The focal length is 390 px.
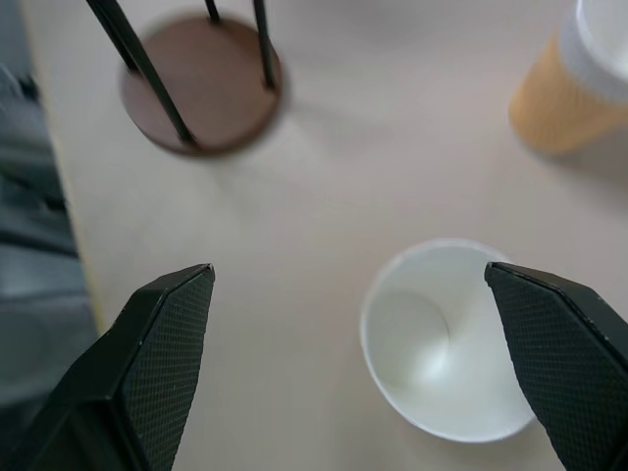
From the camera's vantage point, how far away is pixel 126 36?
0.16 m

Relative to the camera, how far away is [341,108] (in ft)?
0.87

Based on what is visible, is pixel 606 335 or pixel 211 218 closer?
pixel 606 335

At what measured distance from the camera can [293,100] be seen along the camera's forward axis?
266 millimetres

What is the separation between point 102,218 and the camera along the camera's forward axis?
0.783 feet

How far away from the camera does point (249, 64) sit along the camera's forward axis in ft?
0.87

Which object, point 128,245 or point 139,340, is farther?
point 128,245

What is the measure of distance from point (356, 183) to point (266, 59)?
0.09 meters

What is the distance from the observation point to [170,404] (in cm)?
7.2

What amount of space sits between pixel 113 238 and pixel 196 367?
177 mm

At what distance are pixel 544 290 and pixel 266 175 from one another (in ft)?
0.64

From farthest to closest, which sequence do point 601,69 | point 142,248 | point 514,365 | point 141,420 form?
point 142,248
point 601,69
point 514,365
point 141,420

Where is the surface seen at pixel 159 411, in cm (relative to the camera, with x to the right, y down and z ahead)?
(-2.6, 3.1, 6.8)

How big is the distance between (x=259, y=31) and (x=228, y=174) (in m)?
0.09

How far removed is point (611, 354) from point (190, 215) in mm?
220

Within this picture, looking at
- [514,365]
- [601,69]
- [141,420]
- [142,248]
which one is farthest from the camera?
[142,248]

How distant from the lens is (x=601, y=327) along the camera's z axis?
6.5 cm

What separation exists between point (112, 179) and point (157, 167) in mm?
29

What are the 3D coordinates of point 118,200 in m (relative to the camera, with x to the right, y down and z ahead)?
(-0.119, -0.021, 0.242)

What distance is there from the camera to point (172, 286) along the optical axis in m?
0.08

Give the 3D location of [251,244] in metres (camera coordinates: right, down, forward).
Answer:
(-0.035, 0.006, 0.239)

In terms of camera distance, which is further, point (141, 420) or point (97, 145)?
point (97, 145)

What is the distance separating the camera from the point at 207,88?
257mm
